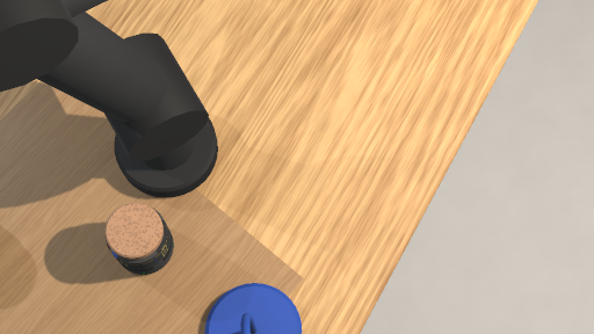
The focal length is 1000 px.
**what depth is the spot at x=111, y=49 at
Give it in metres. A rough figure will do.**
Approx. 0.9 m

**What depth would a depth sensor at the camera report for the spot at x=115, y=239? Give it in metres. A rough figure will do.**
Approx. 1.2 m

**need distance the spot at x=109, y=267 to the spot at x=111, y=49
Give it in metres. A rough figure will do.**
Approx. 0.4 m

**Which one is closer up, the spot at x=374, y=325 or the spot at x=314, y=184?**
The spot at x=314, y=184

**How far from the spot at x=171, y=176 is the spot at x=374, y=325? Give it in metres. A rough figure will do.**
Approx. 0.7 m

**What distance separates the spot at x=109, y=267 from the camera? Give it in metres. A rough figure will do.**
Approx. 1.3 m

**How far away does the spot at x=171, y=176 sit from the point where this was shot? Give it in metres. A rough figure will do.**
Approx. 1.3 m

**Distance of the spot at x=221, y=189 from the lens? Give it in metres. A rough figure will do.**
Approx. 1.3 m

